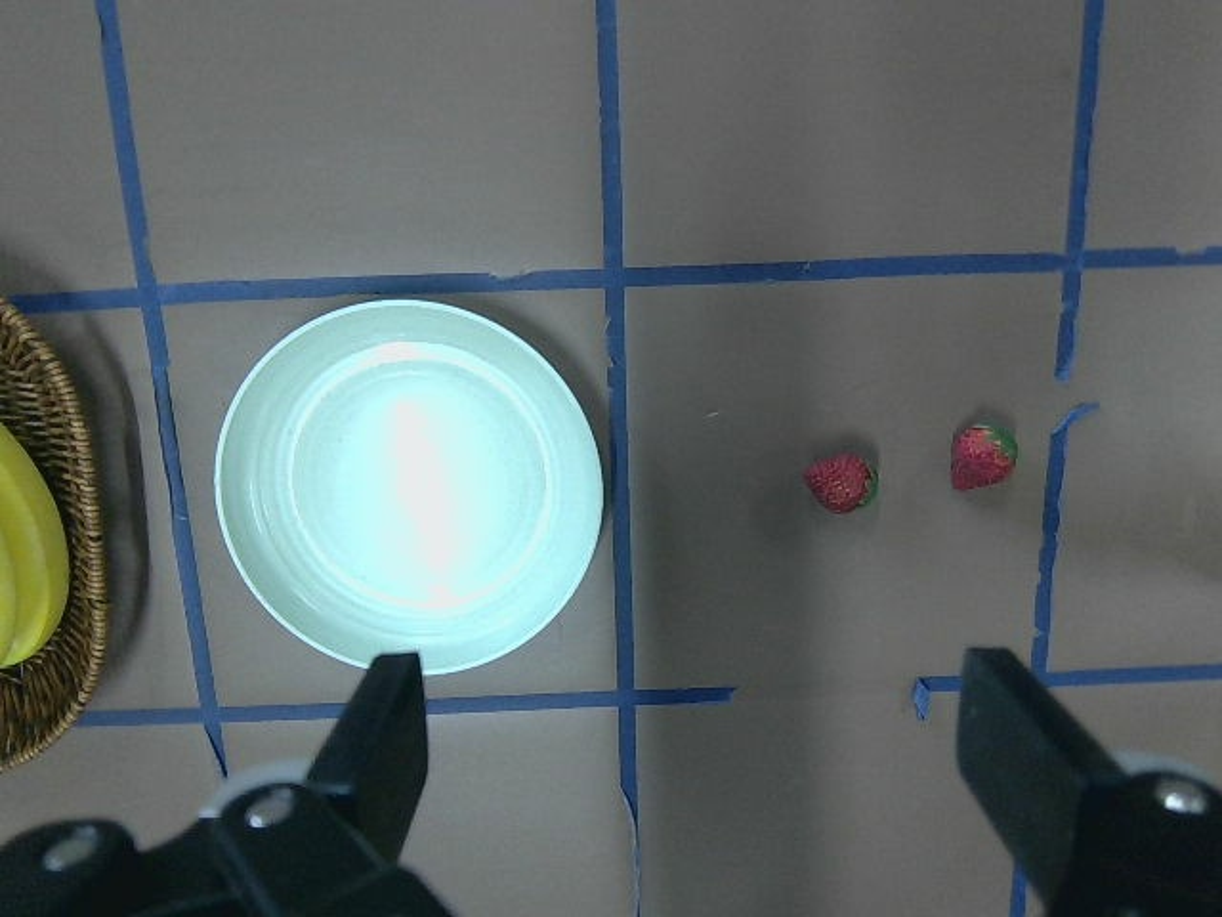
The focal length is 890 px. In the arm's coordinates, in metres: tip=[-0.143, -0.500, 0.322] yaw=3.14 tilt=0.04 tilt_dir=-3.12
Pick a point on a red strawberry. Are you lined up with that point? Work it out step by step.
Red strawberry: pixel (842, 482)
Where the gripper would land: (637, 405)
Offset right in the picture ≈ 0.103 m
Offset up in the picture ≈ -0.038 m
Picture right, in the arm's axes = (cos(yaw), sin(yaw)) = (cos(3.14), sin(3.14)) = (-1.000, 0.002)
Picture up, in the arm's axes = (-sin(yaw), cos(yaw)) = (-0.002, -1.000)
Move = offset right · picture right + offset up · picture up = 0.103 · (-1.000, 0.002) + (-0.038) · (-0.002, -1.000) = (-0.103, 0.038) m
New position = tip + move = (-0.143, -0.500) + (-0.103, 0.038) = (-0.246, -0.462) m
Length of the move = √((-0.103)² + 0.038²) = 0.110 m
Lined up (within 0.02 m)? 0.110 ≥ 0.02, so no
